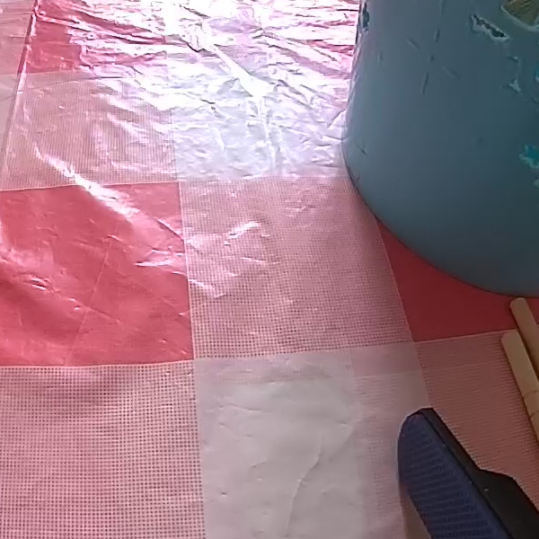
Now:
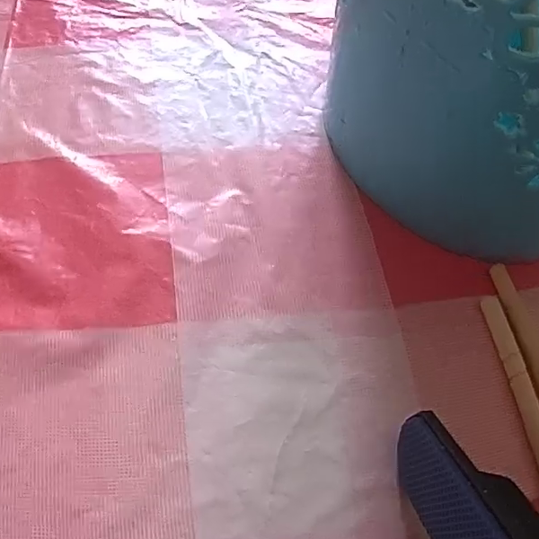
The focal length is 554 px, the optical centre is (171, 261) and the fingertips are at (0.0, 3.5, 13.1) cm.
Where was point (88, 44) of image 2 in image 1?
[103, 70]
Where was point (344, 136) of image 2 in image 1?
[364, 166]
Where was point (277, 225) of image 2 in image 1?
[295, 259]
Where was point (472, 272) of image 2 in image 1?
[492, 307]
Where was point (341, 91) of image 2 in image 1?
[362, 120]
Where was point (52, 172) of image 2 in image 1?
[66, 202]
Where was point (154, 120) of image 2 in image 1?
[171, 149]
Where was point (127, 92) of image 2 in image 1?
[143, 120]
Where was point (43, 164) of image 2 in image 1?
[57, 193]
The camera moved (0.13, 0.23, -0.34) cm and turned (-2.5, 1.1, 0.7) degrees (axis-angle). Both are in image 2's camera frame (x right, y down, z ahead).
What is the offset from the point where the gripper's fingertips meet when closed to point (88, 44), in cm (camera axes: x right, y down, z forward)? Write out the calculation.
In image 1: (103, 70)
Lens distortion: too large to triangulate
Depth ≈ 18.6 cm
Right of the camera ≈ -3.0 cm
Down from the camera ≈ -7.7 cm
From the fingertips = (right, down, depth) − fingertips = (-3.0, -7.7, 18.6) − (0.0, 3.5, 13.1) = (-3.0, -11.2, 5.5) cm
Between the fingers? no
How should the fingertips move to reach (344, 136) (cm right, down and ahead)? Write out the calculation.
In image 1: (364, 166)
Lens distortion: too large to triangulate
Depth ≈ 15.0 cm
Right of the camera ≈ 4.9 cm
Down from the camera ≈ -3.6 cm
From the fingertips = (right, down, depth) − fingertips = (4.9, -3.6, 15.0) − (0.0, 3.5, 13.1) = (4.9, -7.1, 1.9) cm
Between the fingers? no
